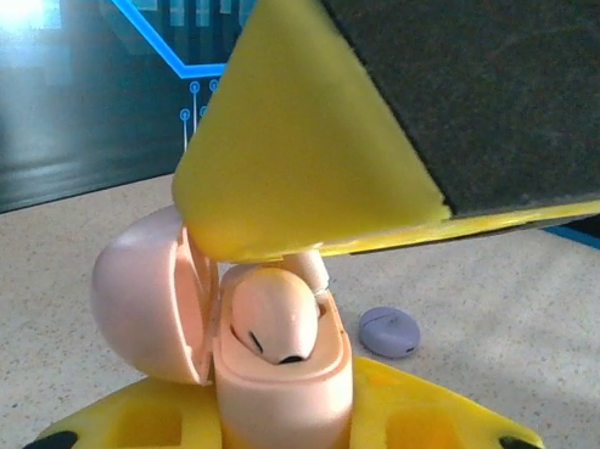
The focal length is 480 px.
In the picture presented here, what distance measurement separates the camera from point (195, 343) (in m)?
0.064

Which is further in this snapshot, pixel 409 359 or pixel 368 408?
pixel 409 359

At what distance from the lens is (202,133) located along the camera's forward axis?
6.4cm

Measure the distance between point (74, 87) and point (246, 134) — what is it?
0.589m

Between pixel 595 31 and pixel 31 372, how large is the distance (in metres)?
0.376

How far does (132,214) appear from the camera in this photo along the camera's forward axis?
1.867 feet

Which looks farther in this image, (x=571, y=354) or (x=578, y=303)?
(x=578, y=303)

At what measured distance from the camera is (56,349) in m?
0.350

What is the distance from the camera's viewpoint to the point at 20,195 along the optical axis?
553 millimetres

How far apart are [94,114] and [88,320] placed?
0.314 m

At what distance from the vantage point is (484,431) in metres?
0.063

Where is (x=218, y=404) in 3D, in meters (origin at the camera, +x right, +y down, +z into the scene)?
(-0.011, 0.025, 0.066)

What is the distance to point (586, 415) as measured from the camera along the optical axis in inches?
13.53

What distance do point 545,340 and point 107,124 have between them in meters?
0.554

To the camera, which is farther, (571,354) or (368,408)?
(571,354)

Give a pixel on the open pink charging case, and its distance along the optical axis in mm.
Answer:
(286,405), 61 mm

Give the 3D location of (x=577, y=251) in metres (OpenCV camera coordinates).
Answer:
(0.337, 0.032, 0.587)

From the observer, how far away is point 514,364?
15.26 inches
